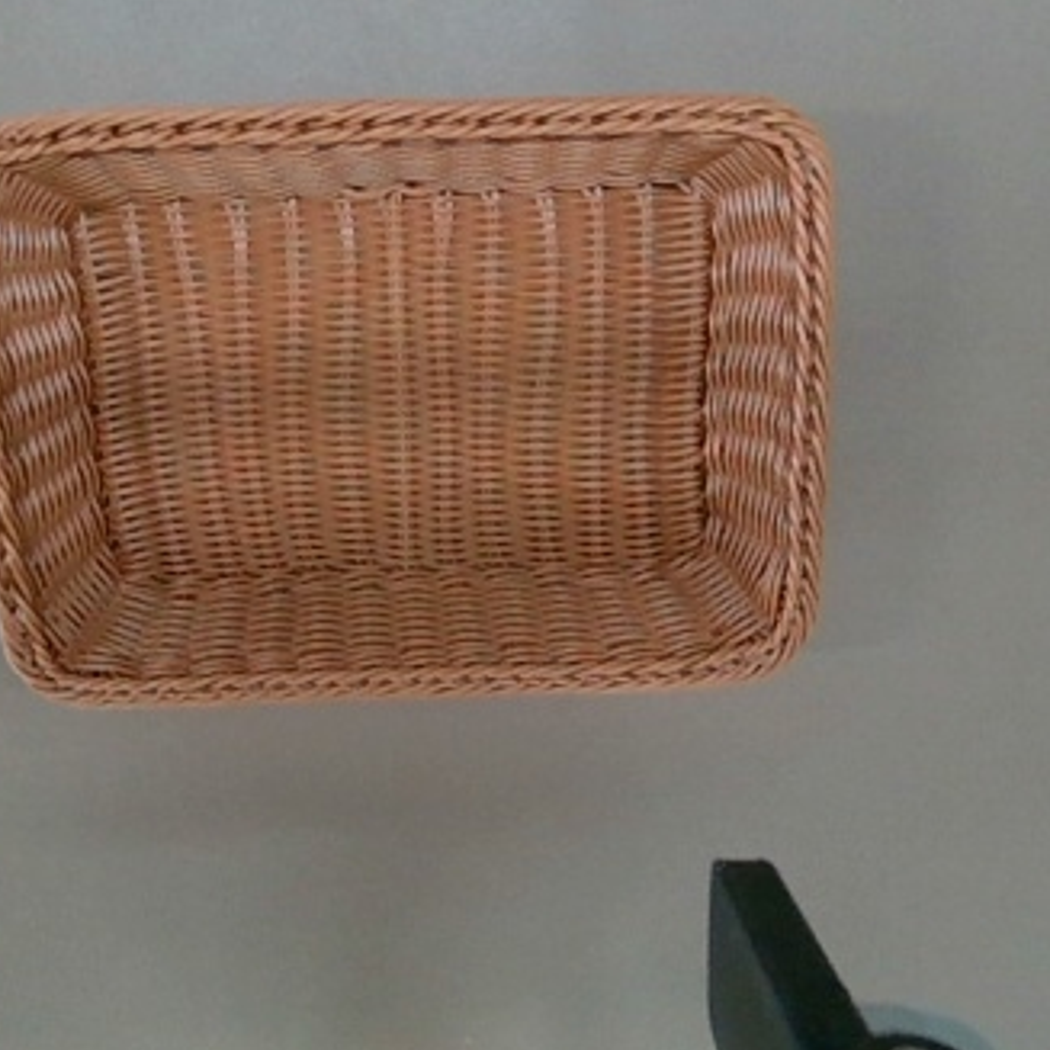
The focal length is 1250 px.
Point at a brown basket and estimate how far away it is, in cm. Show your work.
Location: (361, 396)
Edges: (382, 103), (400, 690)
Apparent span = sqrt((400 - 382)^2 + (690 - 103)^2) = 587 px
Physical span: about 23.8 cm
Distance = focal length * physical span / apparent span = 1250 * 23.8 / 587 = 50.7 cm
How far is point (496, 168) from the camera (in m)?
0.507
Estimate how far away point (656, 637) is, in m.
0.537
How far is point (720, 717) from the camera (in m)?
0.597
